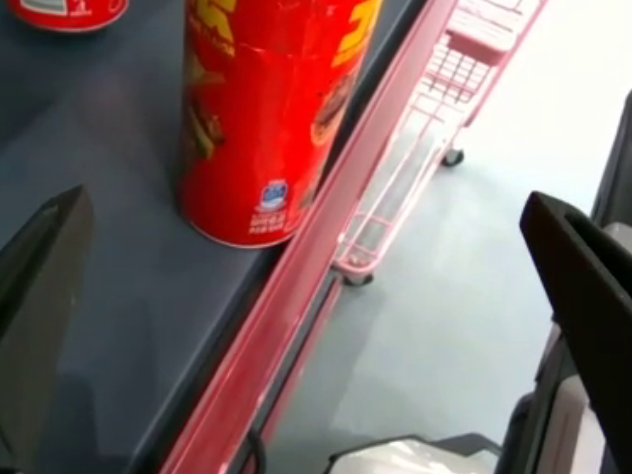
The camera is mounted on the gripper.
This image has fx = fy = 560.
[INFO] point column 366, row 274 range from camera (metres): 1.36
[INFO] point column 289, row 72 depth (metres): 0.18
[INFO] point column 459, row 208 depth estimate (metres): 1.56
[INFO] range delta point column 452, row 179 minus point column 398, row 46 (metres): 1.22
[INFO] point column 462, row 237 distance to camera (metres): 1.51
[INFO] point column 551, row 457 distance from lens (metres): 0.35
